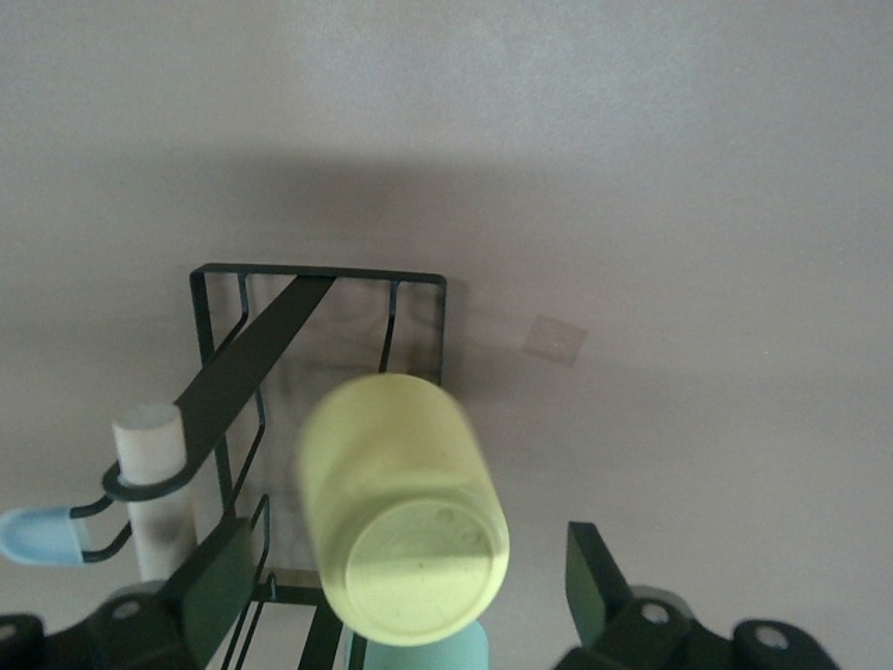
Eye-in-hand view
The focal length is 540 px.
How wide is the yellow tapered plastic cup @ x=405, y=510 from the gripper's point of view? 6.2 cm
How long is it, the yellow tapered plastic cup @ x=405, y=510? 10.1 cm
